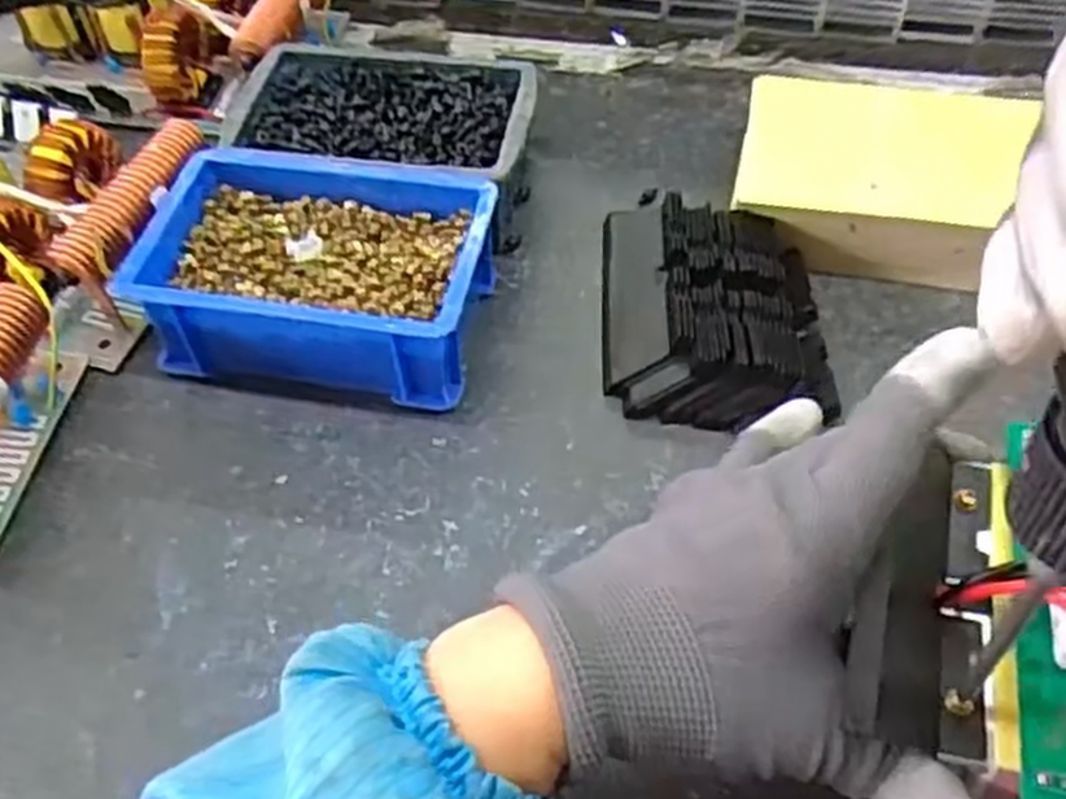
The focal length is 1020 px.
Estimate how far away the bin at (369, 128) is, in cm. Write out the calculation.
Opposite edges: (219, 132), (527, 162)
Actual size ≈ 16.2 cm
Size in pixels = √((527 - 219)² + (162 - 132)²) = 309 px
Distance from the camera = focal length × actual size / size in pixels = 1020 × 16.2 / 309 = 53.5 cm
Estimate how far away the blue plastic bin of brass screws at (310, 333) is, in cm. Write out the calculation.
Opposite edges: (137, 239), (492, 290)
Actual size ≈ 16.5 cm
Size in pixels = √((492 - 137)² + (290 - 239)²) = 359 px
Distance from the camera = focal length × actual size / size in pixels = 1020 × 16.5 / 359 = 46.9 cm
